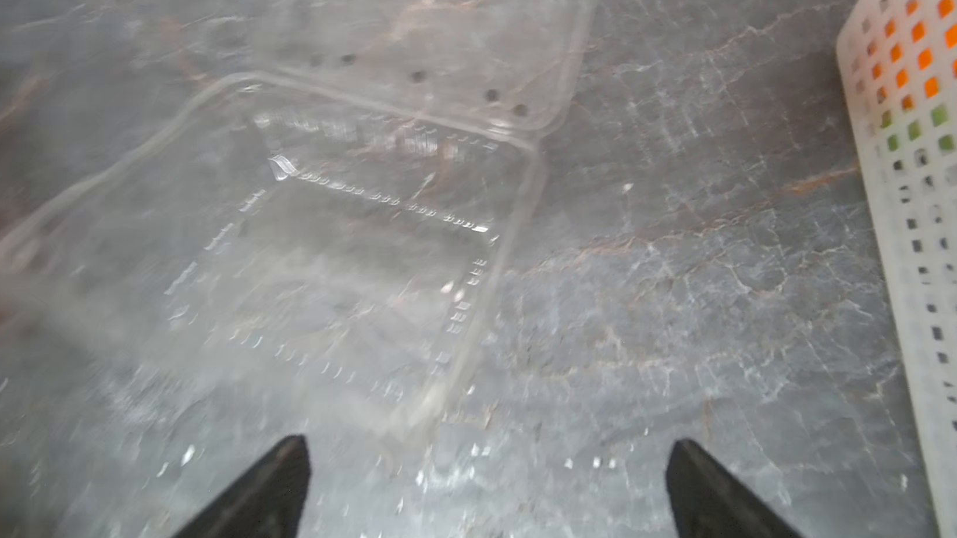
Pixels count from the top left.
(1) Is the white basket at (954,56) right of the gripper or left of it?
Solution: right
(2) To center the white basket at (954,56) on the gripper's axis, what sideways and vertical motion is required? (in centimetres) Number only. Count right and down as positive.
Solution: 16.8, -7.8
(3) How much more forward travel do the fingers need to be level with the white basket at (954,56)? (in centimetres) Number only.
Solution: 9.4
